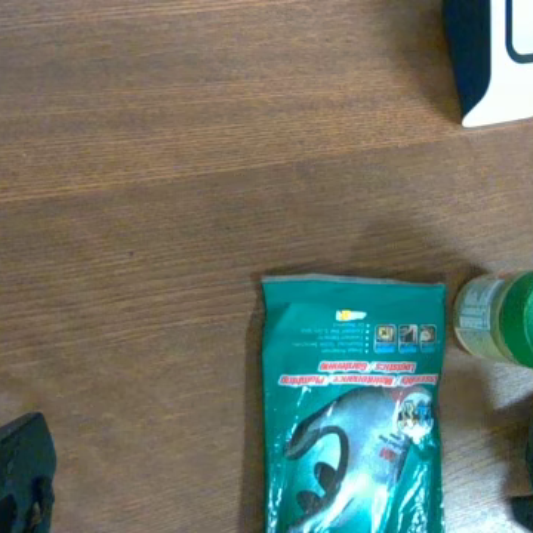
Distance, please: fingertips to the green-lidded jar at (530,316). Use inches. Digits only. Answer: 10.0
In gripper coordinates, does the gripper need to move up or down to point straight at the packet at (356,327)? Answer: down
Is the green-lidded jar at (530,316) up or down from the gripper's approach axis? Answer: down
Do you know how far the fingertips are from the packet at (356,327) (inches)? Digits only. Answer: 9.8
